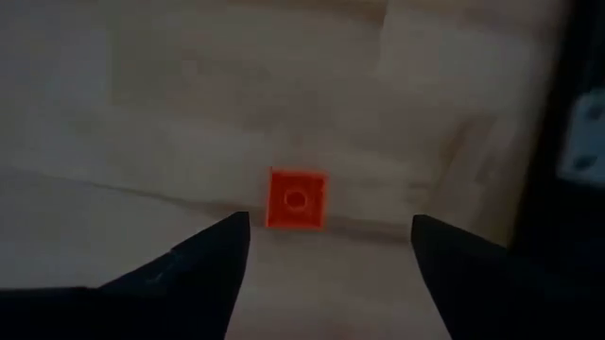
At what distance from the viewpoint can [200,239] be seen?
82 millimetres

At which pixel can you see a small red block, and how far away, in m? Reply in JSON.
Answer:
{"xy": [297, 198], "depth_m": 0.172}

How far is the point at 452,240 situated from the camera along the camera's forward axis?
0.083m

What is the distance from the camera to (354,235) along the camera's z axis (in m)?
0.198

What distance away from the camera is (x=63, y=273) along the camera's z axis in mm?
187

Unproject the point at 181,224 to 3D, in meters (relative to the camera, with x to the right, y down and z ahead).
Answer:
(-0.076, 0.032, 0.189)

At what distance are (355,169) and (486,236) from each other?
10.0 centimetres

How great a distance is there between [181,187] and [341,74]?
0.120 m

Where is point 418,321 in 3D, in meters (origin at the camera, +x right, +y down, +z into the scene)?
(0.076, 0.101, 0.206)

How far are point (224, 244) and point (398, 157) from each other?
0.142 meters

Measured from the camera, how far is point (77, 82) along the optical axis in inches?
6.97

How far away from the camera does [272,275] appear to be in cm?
19.6

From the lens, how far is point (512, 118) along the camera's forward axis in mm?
197

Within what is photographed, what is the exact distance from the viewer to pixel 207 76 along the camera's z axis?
18.2 centimetres

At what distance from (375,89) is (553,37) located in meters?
0.119
